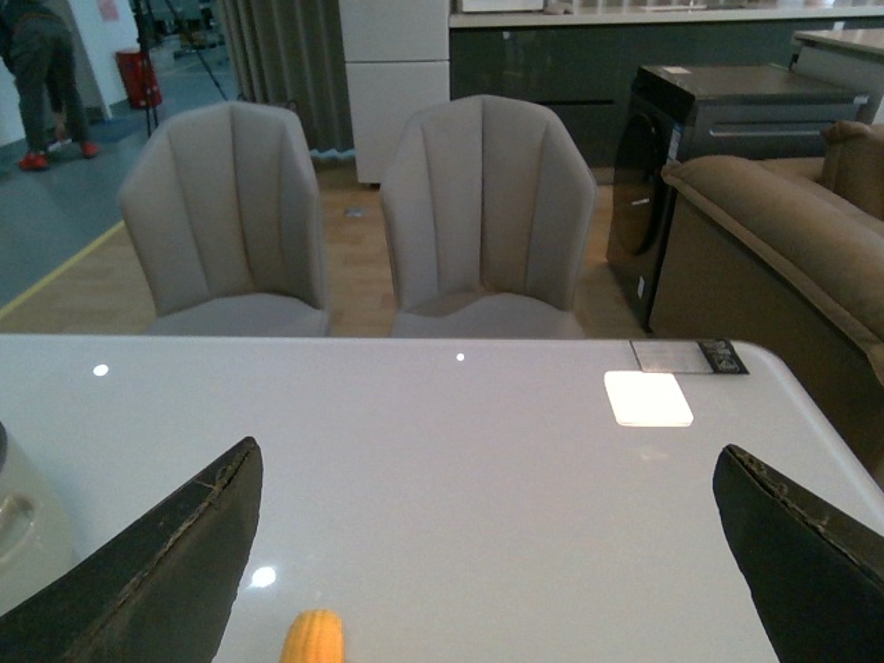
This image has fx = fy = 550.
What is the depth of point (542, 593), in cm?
45.8
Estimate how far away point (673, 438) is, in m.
0.615
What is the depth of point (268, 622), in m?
0.427
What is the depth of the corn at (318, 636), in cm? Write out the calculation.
Real size ≈ 3.9 cm
Endpoints: (286, 636), (343, 636)
Apparent size = 343 - 286 = 57 px
Depth = focal length × real size / apparent size = 550 × 3.9 / 57 = 37.6 cm
